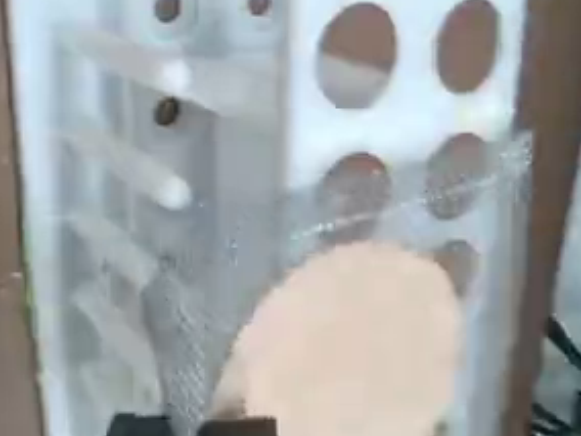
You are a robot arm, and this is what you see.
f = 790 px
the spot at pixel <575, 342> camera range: 46.3 centimetres.
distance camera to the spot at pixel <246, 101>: 17.9 centimetres.
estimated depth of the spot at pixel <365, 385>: 19.7 centimetres.
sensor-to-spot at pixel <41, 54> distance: 22.4 centimetres.
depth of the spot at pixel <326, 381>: 18.8 centimetres.
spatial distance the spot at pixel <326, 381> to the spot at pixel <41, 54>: 12.2 centimetres.
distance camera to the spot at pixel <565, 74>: 36.1 centimetres.
